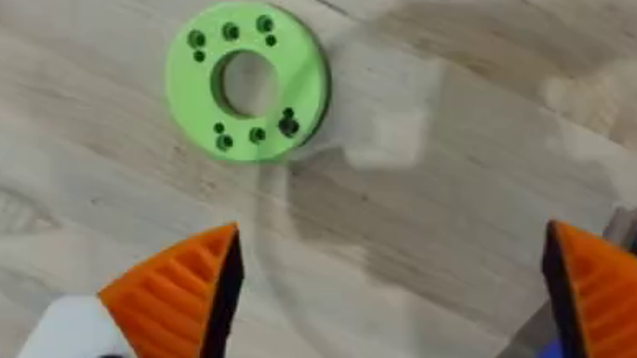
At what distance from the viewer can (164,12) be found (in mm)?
357

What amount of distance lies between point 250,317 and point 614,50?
272mm

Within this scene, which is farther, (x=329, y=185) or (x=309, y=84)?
(x=329, y=185)

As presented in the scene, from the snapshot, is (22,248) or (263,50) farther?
(22,248)

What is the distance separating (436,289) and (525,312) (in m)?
0.059

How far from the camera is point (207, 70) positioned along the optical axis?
339 mm

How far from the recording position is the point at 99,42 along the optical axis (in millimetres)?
364

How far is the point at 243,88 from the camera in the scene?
1.177 ft

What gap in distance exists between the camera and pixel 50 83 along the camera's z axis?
14.61 inches

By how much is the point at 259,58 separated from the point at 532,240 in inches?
7.67

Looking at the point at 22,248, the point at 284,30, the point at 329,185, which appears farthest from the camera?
the point at 22,248

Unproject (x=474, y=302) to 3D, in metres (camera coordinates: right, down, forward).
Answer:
(0.098, 0.078, 0.369)

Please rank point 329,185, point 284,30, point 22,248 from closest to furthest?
point 284,30
point 329,185
point 22,248

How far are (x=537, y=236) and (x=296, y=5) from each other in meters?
0.197

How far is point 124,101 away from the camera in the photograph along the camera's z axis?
1.209ft

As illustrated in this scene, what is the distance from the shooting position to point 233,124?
34.4 cm

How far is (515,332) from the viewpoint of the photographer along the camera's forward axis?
370mm

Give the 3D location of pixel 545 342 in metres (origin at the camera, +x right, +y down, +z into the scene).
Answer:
(0.145, 0.104, 0.369)

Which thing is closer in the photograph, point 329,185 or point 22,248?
point 329,185

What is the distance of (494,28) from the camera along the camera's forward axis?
33.9cm

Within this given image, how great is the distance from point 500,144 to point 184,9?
19.7 cm

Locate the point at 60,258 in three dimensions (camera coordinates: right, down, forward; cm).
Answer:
(-15.9, 5.0, 39.1)

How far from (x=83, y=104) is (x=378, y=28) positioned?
0.584ft
